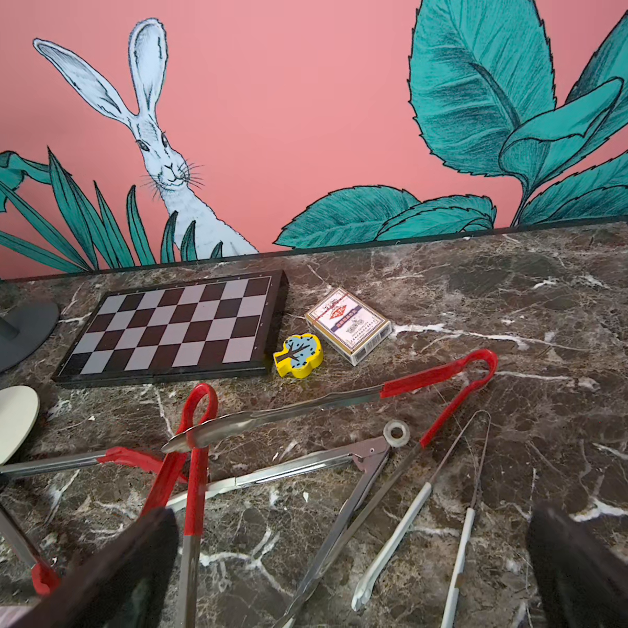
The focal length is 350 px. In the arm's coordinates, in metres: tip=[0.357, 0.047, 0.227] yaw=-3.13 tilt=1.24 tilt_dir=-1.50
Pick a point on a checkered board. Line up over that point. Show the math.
Checkered board: pixel (192, 330)
Going straight down, the gripper lands at: (403, 626)
Gap right in the picture ≈ -0.229 m
Gap up in the picture ≈ 0.266 m
Picture right, in the arm's axes = (cos(yaw), sin(yaw)) = (cos(-3.13), sin(-3.13)) = (-1.000, -0.012)
Picture up, in the arm's axes = (-sin(yaw), cos(yaw)) = (0.012, -1.000)
Move = gap right · picture right + gap up · picture up = -0.229 · (-1.000, -0.012) + 0.266 · (0.012, -1.000) = (0.232, -0.263) m
Target = tip + move = (0.357, 0.047) + (0.232, -0.263) = (0.589, -0.216) m
Length of the move = √(0.232² + (-0.263)²) = 0.351 m
Lined up before the move (within 0.02 m)? 0.351 ≥ 0.02, so no
